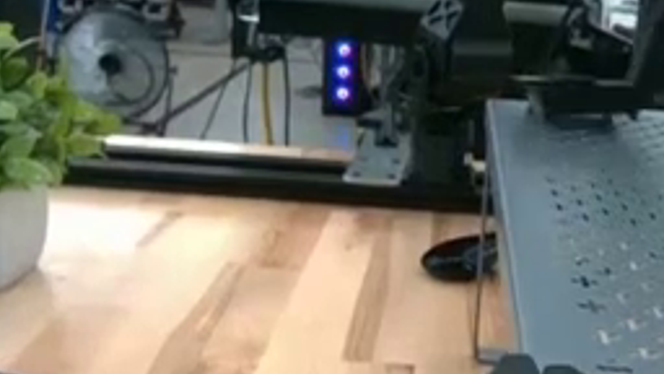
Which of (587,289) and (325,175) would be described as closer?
(587,289)

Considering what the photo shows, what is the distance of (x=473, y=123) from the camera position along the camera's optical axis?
2.492 ft

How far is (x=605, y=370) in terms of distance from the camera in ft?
0.571

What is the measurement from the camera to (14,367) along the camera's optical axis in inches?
21.04

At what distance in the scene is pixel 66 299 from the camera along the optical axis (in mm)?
625

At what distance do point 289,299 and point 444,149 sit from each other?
0.758 ft

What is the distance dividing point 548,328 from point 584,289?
2.9 cm

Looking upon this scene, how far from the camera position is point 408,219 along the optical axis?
2.520 ft

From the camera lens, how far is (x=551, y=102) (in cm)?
41.0

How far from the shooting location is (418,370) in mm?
516

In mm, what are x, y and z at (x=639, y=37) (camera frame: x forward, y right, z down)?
(404, 152, -74)

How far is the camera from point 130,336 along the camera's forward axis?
0.571m

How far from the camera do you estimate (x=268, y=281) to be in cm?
64.6

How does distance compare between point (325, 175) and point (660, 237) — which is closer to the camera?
point (660, 237)

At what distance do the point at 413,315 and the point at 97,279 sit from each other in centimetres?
24.1

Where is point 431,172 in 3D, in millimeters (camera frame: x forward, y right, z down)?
(778, 94, -13)

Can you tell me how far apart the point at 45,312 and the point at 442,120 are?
1.175 ft

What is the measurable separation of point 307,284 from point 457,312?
119 mm

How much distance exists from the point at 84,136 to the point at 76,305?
4.59 inches

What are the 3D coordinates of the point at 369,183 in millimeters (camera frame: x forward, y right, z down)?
(803, 38, -3)
